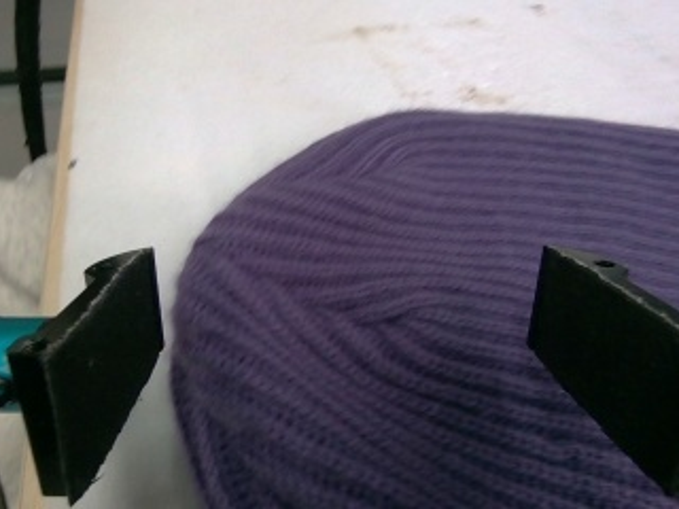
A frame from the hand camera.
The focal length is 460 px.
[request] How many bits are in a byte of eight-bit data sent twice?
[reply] 16 bits
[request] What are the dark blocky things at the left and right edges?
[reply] The gripper's black fingers
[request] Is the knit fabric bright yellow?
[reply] No, the knit fabric is purple.
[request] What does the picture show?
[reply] A purple ribbed knit item, likely a beanie, lies on a scuffed white surface between two black gripper fingers.
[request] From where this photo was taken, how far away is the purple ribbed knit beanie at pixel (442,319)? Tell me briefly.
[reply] It's about 118mm away.
